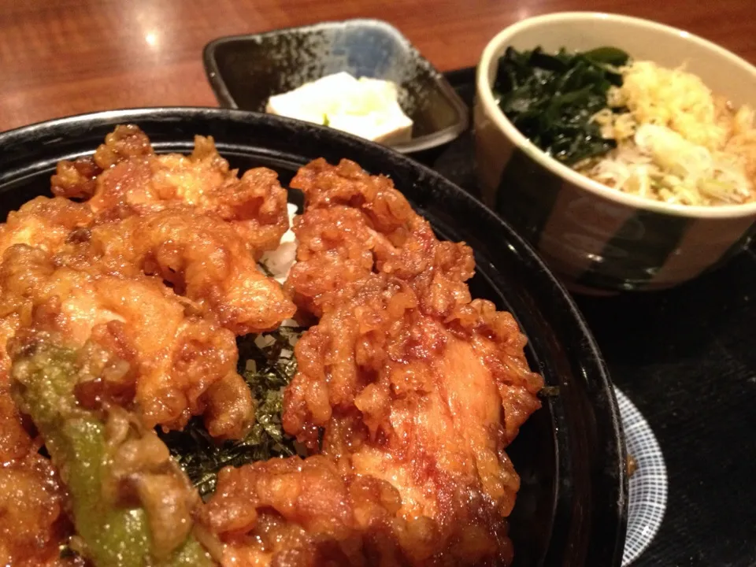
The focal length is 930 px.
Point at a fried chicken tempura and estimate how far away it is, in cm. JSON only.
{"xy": [177, 185], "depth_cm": 26.9}
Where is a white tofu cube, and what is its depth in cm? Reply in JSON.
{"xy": [347, 107], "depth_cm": 39.2}
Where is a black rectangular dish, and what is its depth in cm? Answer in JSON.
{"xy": [335, 54], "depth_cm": 42.6}
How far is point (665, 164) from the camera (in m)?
0.333
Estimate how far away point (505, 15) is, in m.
0.509
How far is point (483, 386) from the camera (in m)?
0.248
